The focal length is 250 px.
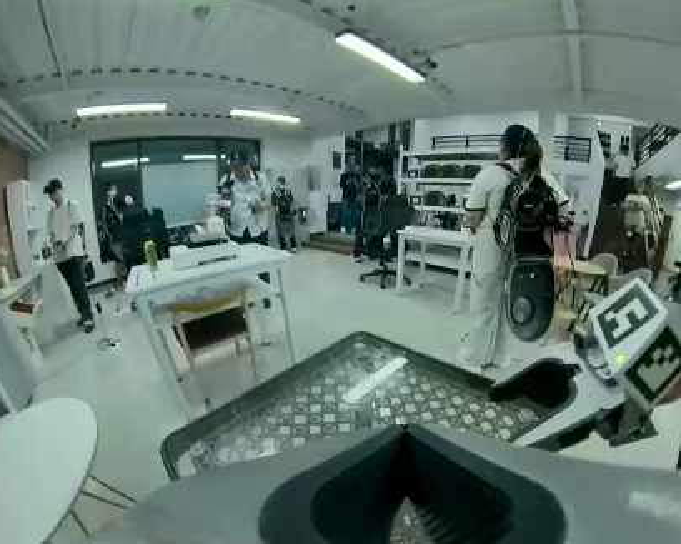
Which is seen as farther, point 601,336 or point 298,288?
point 298,288

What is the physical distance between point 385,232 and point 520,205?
2.224 metres

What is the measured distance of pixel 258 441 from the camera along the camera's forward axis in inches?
16.66

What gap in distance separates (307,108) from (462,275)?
371.9cm

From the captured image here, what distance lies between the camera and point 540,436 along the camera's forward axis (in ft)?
0.447

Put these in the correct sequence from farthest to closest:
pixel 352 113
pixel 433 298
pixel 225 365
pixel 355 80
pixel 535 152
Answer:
pixel 352 113 > pixel 355 80 > pixel 433 298 > pixel 225 365 > pixel 535 152

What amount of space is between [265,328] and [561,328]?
8.797 ft

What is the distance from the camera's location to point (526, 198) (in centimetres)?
90.0

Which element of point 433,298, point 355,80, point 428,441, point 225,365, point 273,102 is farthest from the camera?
point 273,102

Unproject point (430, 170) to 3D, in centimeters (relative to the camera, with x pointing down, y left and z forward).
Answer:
(-150.1, -124.1, 336.2)

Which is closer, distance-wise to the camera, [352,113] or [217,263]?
[217,263]

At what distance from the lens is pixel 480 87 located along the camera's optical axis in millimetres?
2678

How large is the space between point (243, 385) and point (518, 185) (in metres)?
1.858

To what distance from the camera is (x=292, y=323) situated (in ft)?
7.268

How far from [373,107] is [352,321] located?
3.710m

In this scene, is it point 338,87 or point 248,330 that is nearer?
point 248,330

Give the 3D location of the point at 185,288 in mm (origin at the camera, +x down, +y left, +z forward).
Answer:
(61, 686, 1064)

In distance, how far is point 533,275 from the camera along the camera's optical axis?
0.967m

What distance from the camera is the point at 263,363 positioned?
1680 mm

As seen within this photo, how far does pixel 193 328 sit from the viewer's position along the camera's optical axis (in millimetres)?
1285

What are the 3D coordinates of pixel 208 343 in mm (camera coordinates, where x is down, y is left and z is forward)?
(347, 680, 1220)

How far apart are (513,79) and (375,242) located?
2735mm

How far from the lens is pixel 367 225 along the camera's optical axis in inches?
128.04
